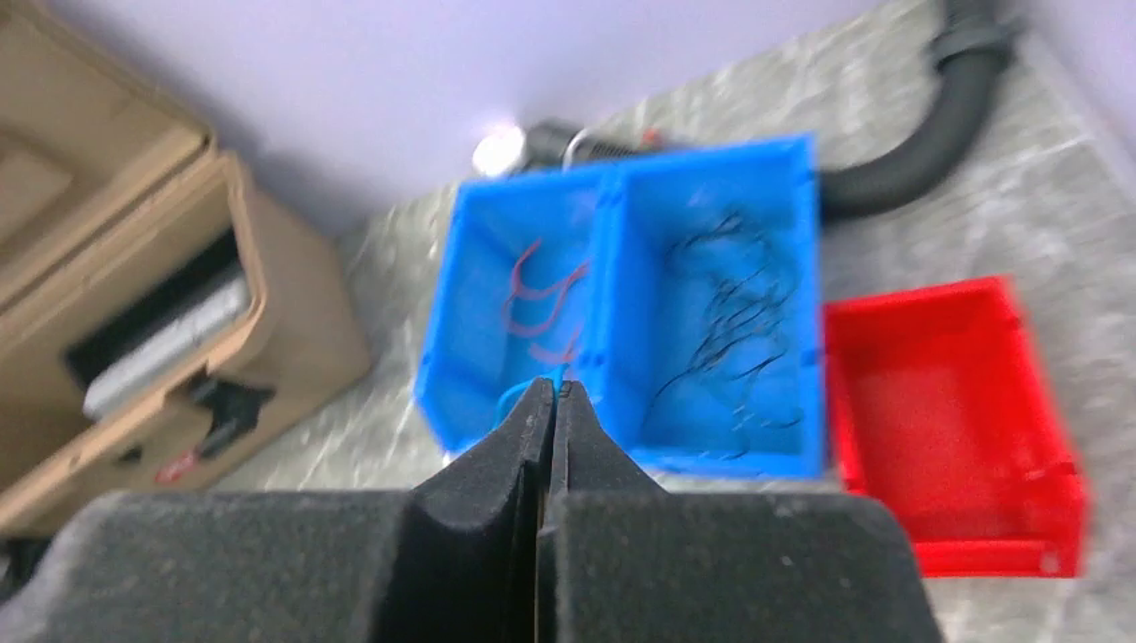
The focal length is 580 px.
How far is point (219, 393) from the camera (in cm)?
50.4
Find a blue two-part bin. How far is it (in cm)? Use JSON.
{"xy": [665, 241], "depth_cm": 54.6}
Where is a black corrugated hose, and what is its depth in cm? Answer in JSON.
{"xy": [878, 186], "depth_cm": 47.0}
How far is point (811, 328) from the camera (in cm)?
37.0
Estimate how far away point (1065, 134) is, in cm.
46.3
